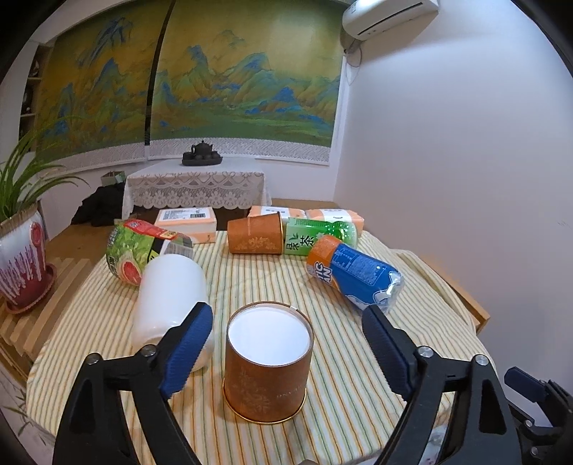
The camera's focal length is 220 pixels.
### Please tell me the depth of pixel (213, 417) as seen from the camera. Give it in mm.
~129mm

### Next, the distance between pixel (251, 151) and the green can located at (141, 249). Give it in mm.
~1570mm

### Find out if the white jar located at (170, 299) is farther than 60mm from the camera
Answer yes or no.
yes

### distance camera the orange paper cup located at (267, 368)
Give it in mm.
~104mm

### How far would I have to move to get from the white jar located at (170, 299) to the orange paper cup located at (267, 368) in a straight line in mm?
~99mm

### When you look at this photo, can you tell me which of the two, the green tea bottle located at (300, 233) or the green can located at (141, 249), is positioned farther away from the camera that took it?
the green tea bottle

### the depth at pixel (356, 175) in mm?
~1533mm

